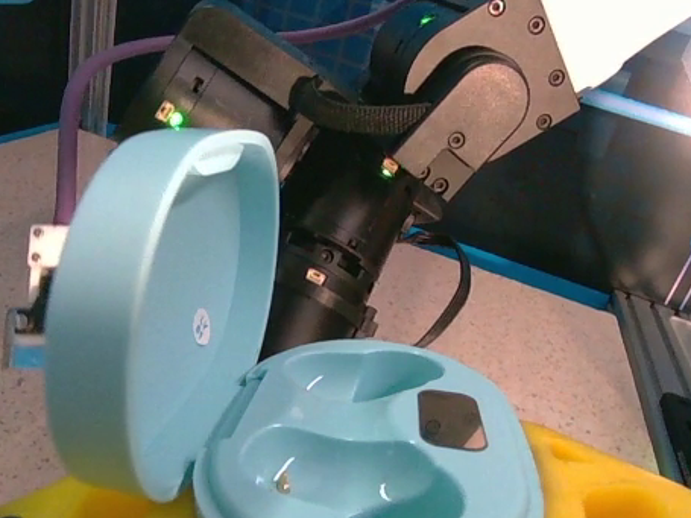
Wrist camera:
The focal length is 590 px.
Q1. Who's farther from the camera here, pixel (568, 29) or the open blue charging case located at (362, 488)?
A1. Pixel (568, 29).

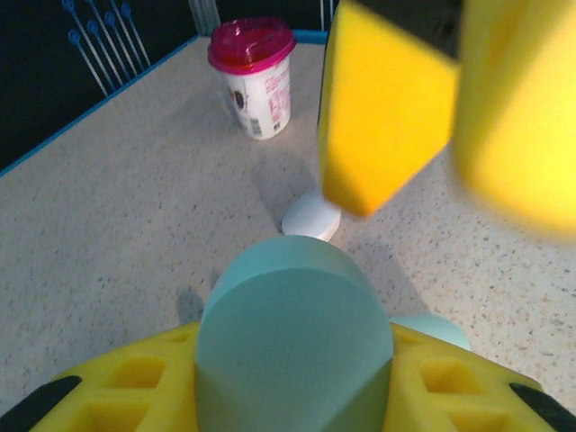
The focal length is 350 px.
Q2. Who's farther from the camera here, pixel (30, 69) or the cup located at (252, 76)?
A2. Pixel (30, 69).

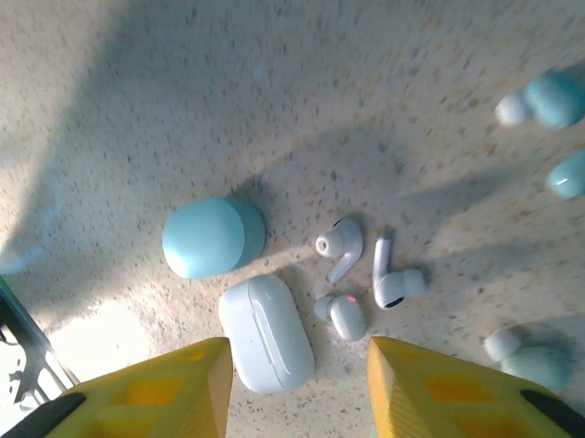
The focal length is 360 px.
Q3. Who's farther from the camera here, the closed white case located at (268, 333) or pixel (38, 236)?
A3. Pixel (38, 236).

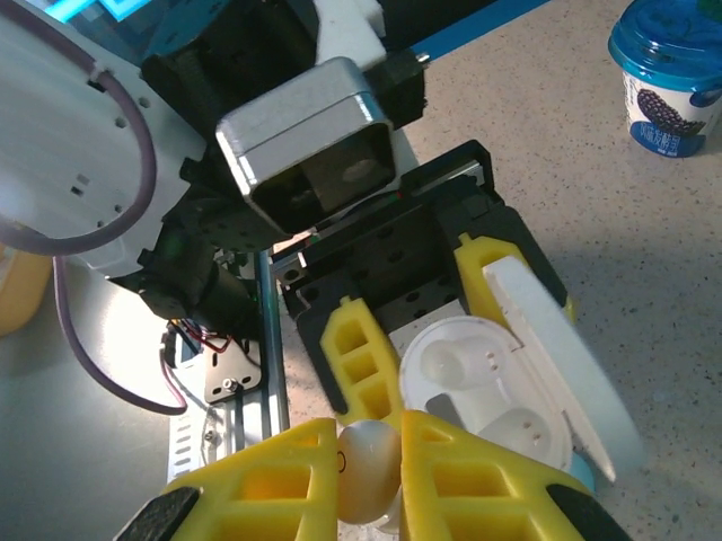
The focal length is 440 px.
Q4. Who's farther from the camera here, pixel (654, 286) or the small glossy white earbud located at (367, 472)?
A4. Pixel (654, 286).

